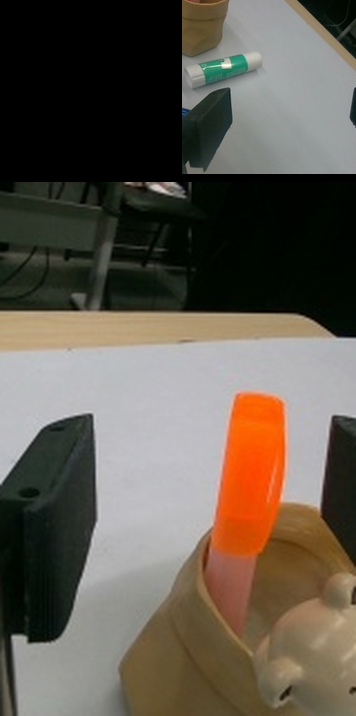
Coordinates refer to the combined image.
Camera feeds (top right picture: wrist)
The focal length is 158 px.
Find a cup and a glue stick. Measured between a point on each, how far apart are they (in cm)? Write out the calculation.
Cup: at (189, 25), depth ≈ 16.0 cm
Glue stick: at (222, 69), depth ≈ 18.3 cm
Difference in the image plane ≈ 5.0 cm
Depth difference = 18.3 - 16.0 = 2.3 cm
Distance = sqrt(difference in the image plane^2 + depth difference^2) = sqrt(5.0^2 + 2.3^2) = 5.5 cm
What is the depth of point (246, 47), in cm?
25.2
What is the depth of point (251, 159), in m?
0.168
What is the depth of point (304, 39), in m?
0.337
